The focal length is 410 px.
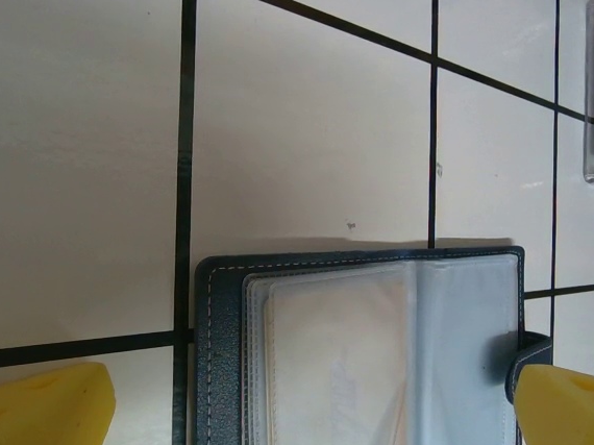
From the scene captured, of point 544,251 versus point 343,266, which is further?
point 544,251

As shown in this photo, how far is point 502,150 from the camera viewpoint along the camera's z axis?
19.1cm

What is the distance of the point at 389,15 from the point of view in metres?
0.153

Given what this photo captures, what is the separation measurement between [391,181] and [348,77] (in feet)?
0.131

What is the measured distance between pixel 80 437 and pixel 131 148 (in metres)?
0.066

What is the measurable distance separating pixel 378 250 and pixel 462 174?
0.190 feet

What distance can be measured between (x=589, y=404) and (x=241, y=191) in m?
0.094

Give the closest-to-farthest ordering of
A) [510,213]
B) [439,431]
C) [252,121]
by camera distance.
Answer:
[252,121], [439,431], [510,213]

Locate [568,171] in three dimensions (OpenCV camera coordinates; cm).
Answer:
(15.2, -2.9, 22.5)

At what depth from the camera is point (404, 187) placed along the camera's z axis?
0.156m

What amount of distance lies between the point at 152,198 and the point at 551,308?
21.1 centimetres

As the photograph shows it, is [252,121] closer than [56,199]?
No

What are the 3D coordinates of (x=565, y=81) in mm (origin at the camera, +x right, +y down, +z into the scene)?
(149, -78, 225)

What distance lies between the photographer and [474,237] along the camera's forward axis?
179 millimetres

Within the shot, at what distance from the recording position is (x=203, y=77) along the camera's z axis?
115 mm

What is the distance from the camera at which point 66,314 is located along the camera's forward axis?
0.096 metres

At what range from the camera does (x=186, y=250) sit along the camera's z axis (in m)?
0.112

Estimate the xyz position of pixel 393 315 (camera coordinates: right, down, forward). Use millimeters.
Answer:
(33, 32, 139)

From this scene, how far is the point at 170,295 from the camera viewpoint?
0.109 metres

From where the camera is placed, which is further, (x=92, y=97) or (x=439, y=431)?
(x=439, y=431)

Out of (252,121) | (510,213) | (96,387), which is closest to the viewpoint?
(96,387)

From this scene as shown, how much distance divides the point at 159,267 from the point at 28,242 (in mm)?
29

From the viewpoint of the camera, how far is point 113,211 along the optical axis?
0.335ft
